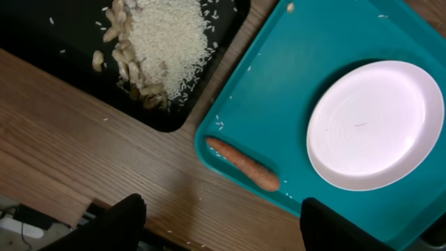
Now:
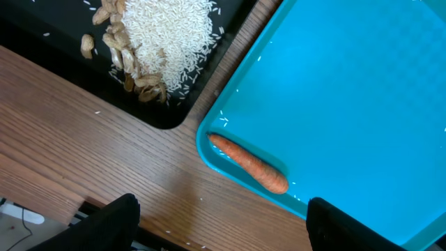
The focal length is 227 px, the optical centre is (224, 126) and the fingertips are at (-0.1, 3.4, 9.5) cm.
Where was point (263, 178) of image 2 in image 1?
[256, 177]
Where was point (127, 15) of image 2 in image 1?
[134, 34]
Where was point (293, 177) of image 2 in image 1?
[284, 176]
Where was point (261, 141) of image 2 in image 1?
[253, 143]
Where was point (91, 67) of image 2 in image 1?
[101, 79]
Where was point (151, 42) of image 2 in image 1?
[154, 56]
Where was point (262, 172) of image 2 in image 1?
[255, 171]
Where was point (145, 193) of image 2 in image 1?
[148, 194]
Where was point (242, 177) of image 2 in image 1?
[238, 176]
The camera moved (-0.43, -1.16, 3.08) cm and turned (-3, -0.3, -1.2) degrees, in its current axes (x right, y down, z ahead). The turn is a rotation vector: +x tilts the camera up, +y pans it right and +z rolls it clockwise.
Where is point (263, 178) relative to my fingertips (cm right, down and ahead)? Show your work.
In image 1: (256, 177)
Lens distortion: small
With the camera's turn undone = (256, 177) rotated by (3, 0.3, 1.2) degrees = (256, 165)
Disparity in y = 165 - 178 = -13 px
Pixels from centre = 165 - 126 = 39 px
Depth = (focal length * move down - pixels from centre * move ahead) / disparity = (227 * (-1.16) - 39 * 3.08) / (-13) = (-263.32 - 120.12) / (-13) = -383.44 / (-13) = 29.5 cm
Right of the camera = (x - centre x) * depth / focal length = (263 - 224) * 29.5 / 227 = 5.1 cm
Down from the camera = (y - centre y) * depth / focal length = (178 - 126) * 29.5 / 227 = 6.8 cm
From the fingertips = (right, down, depth) - fingertips = (5.1, 6.8, 29.5) - (-0.1, 3.4, 9.5) = (5.2, 3.4, 20.0) cm
If I closed now, would that point be between the fingertips? no
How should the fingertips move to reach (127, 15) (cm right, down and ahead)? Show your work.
In image 1: (134, 34)
Lens distortion: small
With the camera's turn undone = (134, 34) rotated by (3, 0.3, 1.2) degrees = (135, 18)
Disparity in x = 135 - 127 = 8 px, too small to triangulate
Depth by eye ~ 23.0 cm
Right of the camera = (x - centre x) * depth / focal length = (127 - 224) * 23.0 / 227 = -9.8 cm
Down from the camera = (y - centre y) * depth / focal length = (15 - 126) * 23.0 / 227 = -11.2 cm
From the fingertips = (right, down, depth) - fingertips = (-9.8, -11.2, 23.0) - (-0.1, 3.4, 9.5) = (-9.7, -14.6, 13.5) cm
If I closed now, would that point be between the fingertips? no
